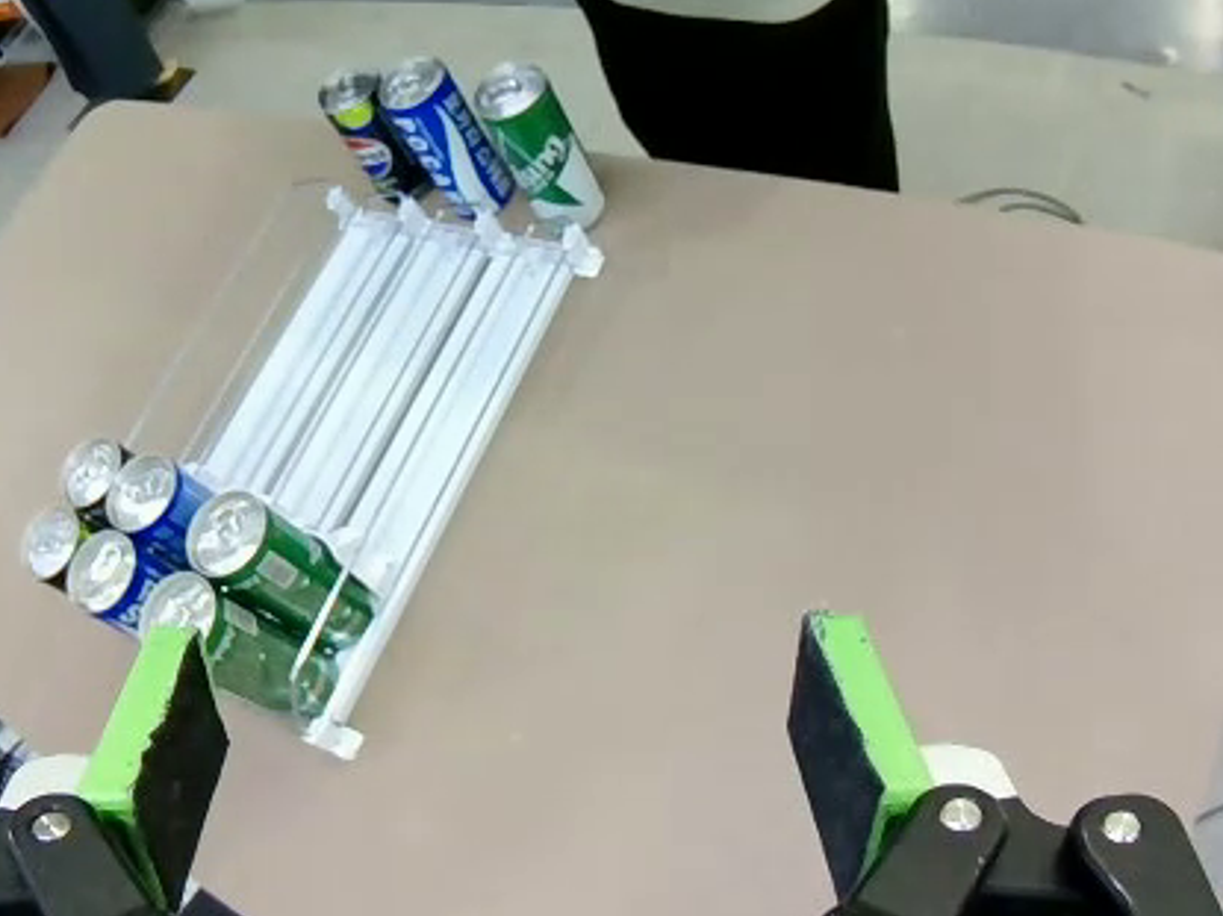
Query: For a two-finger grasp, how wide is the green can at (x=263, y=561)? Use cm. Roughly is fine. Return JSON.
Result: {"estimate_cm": 5}
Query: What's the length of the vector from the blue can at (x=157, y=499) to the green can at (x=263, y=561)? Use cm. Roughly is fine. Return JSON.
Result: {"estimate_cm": 9}
